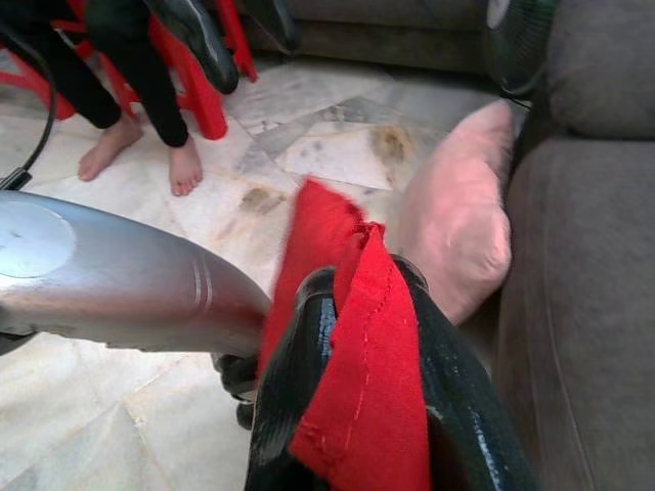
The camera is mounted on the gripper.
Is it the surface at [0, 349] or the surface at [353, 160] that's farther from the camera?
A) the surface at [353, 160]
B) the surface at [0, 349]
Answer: A
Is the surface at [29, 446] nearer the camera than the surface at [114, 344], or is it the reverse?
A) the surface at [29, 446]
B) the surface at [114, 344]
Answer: B
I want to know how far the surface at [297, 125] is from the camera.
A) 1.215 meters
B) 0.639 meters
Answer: A
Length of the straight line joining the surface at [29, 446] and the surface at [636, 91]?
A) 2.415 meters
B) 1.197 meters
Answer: B
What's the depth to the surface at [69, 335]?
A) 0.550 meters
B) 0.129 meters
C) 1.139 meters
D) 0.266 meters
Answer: D
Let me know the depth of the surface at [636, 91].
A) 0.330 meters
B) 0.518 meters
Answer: B
